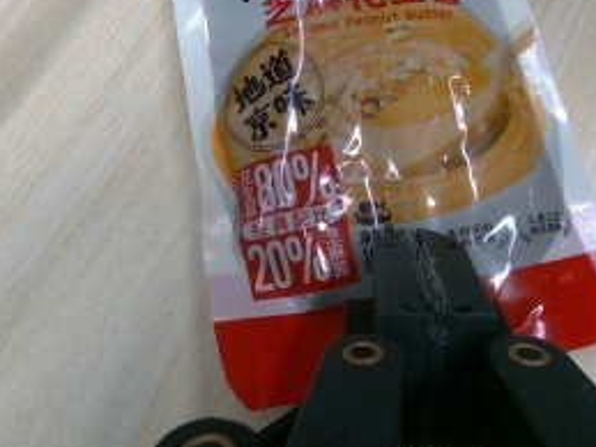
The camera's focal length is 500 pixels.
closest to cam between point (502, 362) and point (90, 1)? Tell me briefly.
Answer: Looks like point (502, 362).
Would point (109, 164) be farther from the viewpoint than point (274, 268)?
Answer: yes
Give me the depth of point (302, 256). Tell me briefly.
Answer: Roughly 10.0 cm.
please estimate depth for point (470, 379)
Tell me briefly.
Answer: Roughly 6.9 cm.
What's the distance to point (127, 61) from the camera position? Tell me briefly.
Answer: Around 13.1 cm.
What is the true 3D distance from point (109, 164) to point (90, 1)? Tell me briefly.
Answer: Estimated: 4.7 cm.
